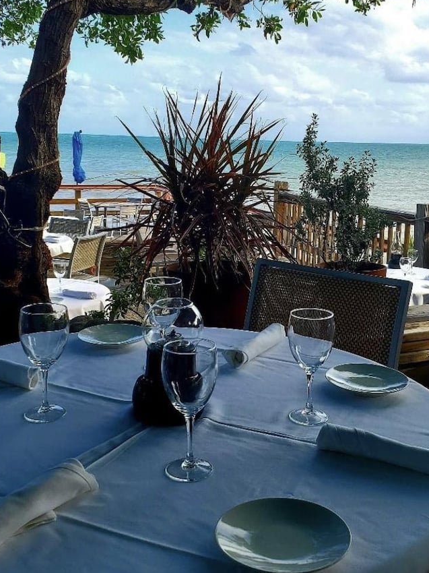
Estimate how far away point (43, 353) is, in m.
1.207
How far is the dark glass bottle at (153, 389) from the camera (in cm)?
116.8
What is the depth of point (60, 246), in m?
6.770
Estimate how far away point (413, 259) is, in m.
3.826
